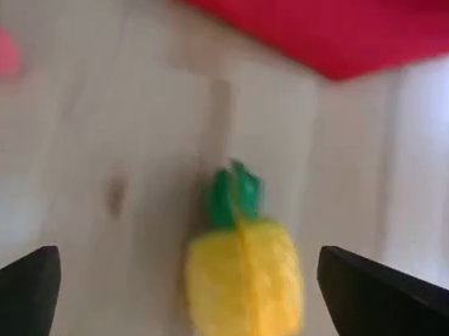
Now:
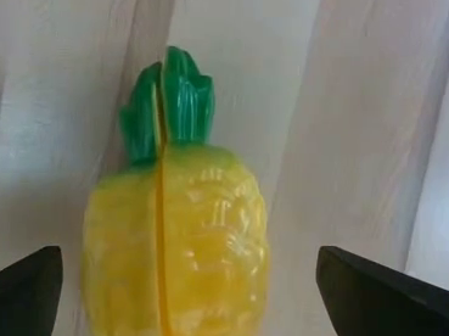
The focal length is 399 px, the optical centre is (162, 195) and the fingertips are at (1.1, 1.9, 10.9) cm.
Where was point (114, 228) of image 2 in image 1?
[212, 262]
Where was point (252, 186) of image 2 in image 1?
[288, 238]
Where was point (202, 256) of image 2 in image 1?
[272, 278]
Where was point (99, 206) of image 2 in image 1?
[199, 249]
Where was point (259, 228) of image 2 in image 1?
[297, 263]
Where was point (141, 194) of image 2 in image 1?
[232, 244]
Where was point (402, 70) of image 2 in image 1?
[363, 164]
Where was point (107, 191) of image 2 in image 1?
[206, 241]
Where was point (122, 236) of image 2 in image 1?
[218, 266]
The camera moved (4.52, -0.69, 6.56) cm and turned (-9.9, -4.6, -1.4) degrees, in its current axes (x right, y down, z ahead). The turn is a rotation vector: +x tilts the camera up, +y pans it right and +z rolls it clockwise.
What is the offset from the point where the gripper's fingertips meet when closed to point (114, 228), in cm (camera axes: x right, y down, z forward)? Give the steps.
Match in image 1: (212, 262)
Lens distortion: small
With the camera's turn undone = (212, 262) rotated by (9.9, 4.6, 1.4) degrees = (243, 194)
Shift in x = 243 − 114 = 129 px
Pixels from centre = 243 − 162 = 81 px
Depth = (focal length × move right − pixels from centre × move ahead) ÷ shift = (399 × 4.52 − 81 × 6.56) ÷ 129 = (1803.48 − 531.36) ÷ 129 = 1272.12 ÷ 129 = 9.9 cm
Right of the camera = (x − centre x) × depth ÷ focal length = (114 − 162) × 9.9 ÷ 399 = -1.2 cm
Down from the camera = (y − centre y) × depth ÷ focal length = (228 − 195) × 9.9 ÷ 399 = 0.8 cm
Offset = (right, down, depth) − fingertips = (-1.2, 0.8, 9.9) − (1.1, 1.9, 10.9) = (-2.3, -1.1, -1.0) cm
Would closing now pinch that exact spot? maybe
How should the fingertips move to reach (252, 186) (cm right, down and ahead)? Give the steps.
Match in image 1: (288, 238)
Lens distortion: small
With the camera's turn undone = (288, 238) rotated by (9.9, 4.6, 1.4) degrees = (323, 173)
Shift in x = 323 − 252 = 71 px
Pixels from centre = 323 − 162 = 161 px
Depth = (focal length × move right − pixels from centre × move ahead) ÷ shift = (399 × 4.52 − 161 × 6.56) ÷ 71 = (1803.48 − 1056.16) ÷ 71 = 747.32 ÷ 71 = 10.5 cm
Right of the camera = (x − centre x) × depth ÷ focal length = (252 − 162) × 10.5 ÷ 399 = 2.4 cm
Down from the camera = (y − centre y) × depth ÷ focal length = (186 − 195) × 10.5 ÷ 399 = -0.2 cm
Offset = (right, down, depth) − fingertips = (2.4, -0.2, 10.5) − (1.1, 1.9, 10.9) = (1.3, -2.1, -0.4) cm
Would closing now pinch that exact spot? no
